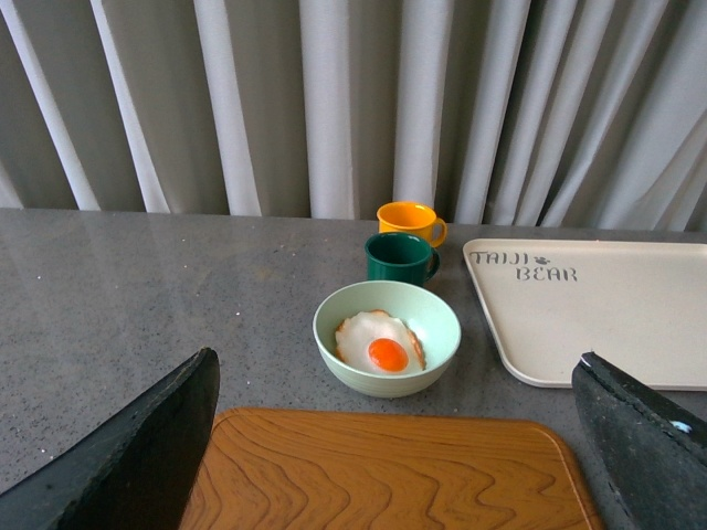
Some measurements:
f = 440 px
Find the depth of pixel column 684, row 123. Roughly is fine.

57 centimeters

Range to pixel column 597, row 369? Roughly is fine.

9 centimeters

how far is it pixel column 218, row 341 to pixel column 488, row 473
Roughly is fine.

28 centimeters

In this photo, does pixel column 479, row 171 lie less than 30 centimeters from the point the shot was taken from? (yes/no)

no

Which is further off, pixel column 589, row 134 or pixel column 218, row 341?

pixel column 589, row 134

